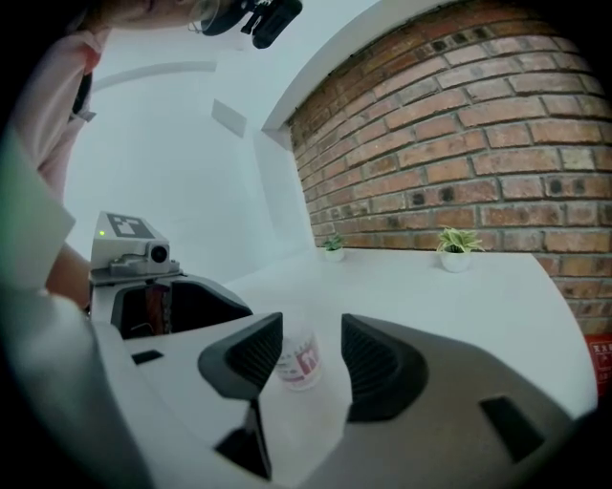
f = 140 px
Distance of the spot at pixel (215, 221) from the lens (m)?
0.614
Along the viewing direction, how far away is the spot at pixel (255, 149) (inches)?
23.1
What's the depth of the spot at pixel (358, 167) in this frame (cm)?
44.2
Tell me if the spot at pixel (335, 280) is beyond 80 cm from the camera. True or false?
False.
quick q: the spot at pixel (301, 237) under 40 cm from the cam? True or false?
False.
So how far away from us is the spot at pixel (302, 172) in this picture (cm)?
67.2
